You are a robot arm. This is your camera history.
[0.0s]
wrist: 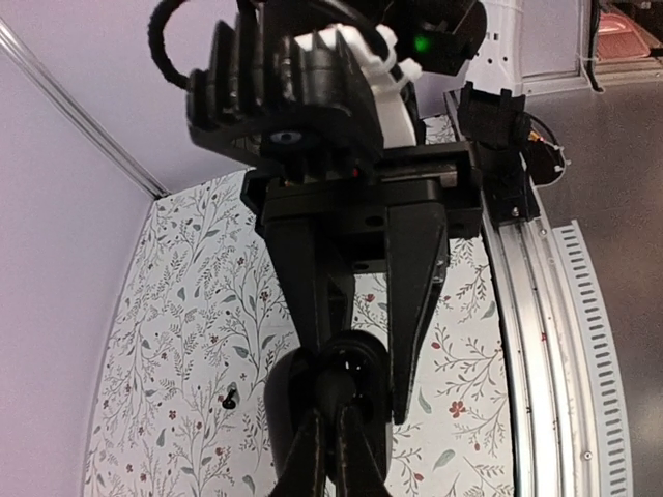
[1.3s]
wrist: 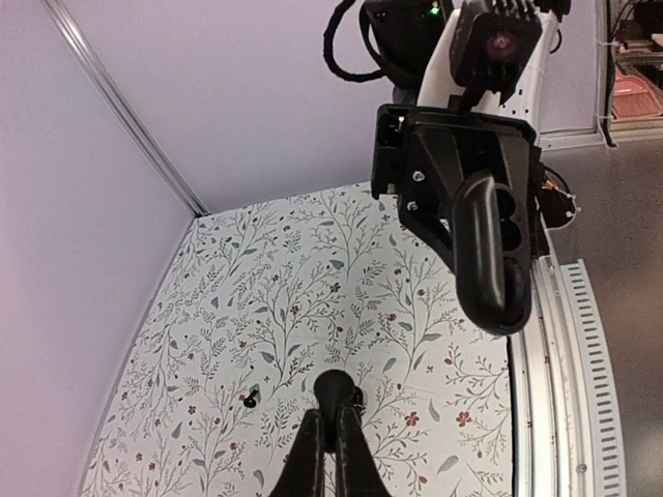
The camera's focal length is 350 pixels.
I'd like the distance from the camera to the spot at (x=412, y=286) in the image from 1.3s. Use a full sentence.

Looking through the camera, the spot at (x=412, y=286) in the image from 1.3s is about 51.6 cm away.

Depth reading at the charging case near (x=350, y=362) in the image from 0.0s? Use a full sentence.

The range from the camera to the charging case near (x=350, y=362) in the image from 0.0s is 10.9 cm.

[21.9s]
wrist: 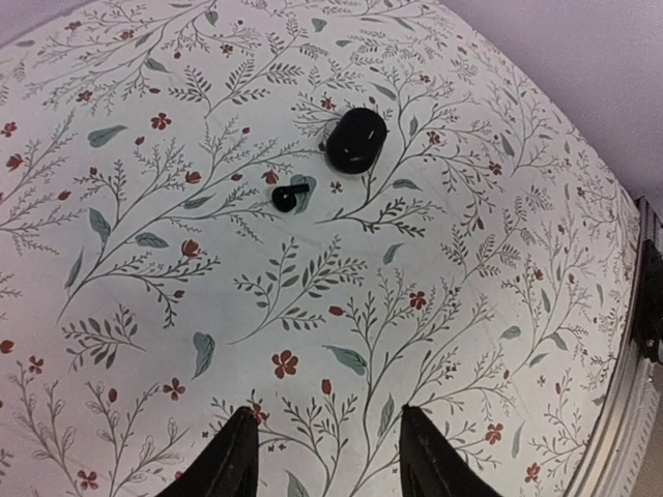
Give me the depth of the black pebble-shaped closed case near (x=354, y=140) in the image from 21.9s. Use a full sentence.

Along the camera's viewing axis, the black pebble-shaped closed case near (x=354, y=140) in the image from 21.9s is 25.7 cm out.

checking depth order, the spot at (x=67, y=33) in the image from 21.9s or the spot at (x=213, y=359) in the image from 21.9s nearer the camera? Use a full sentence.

Comparing the spot at (x=67, y=33) in the image from 21.9s and the spot at (x=213, y=359) in the image from 21.9s, the smaller distance from the camera belongs to the spot at (x=213, y=359) in the image from 21.9s.

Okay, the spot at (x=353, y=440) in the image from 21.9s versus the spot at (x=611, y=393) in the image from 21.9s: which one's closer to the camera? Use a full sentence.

Depth-wise, of the spot at (x=353, y=440) in the image from 21.9s and the spot at (x=611, y=393) in the image from 21.9s, the nearer is the spot at (x=353, y=440) in the image from 21.9s.

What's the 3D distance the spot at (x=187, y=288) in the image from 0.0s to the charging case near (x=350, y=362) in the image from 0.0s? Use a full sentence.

The actual distance between the spot at (x=187, y=288) in the image from 0.0s and the charging case near (x=350, y=362) in the image from 0.0s is close to 55.3 cm.

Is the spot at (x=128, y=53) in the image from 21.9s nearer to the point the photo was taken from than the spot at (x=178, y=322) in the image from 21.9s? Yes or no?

No

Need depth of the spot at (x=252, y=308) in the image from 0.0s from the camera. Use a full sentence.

The spot at (x=252, y=308) in the image from 0.0s appears at a camera distance of 51.9 cm.

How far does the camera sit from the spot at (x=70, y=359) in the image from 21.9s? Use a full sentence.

As far as I can tell, the spot at (x=70, y=359) in the image from 21.9s is 16.5 cm from the camera.

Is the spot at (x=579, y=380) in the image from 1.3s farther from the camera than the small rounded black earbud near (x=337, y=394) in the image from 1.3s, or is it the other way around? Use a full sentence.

Between the spot at (x=579, y=380) in the image from 1.3s and the small rounded black earbud near (x=337, y=394) in the image from 1.3s, the greater distance from the camera belongs to the spot at (x=579, y=380) in the image from 1.3s.

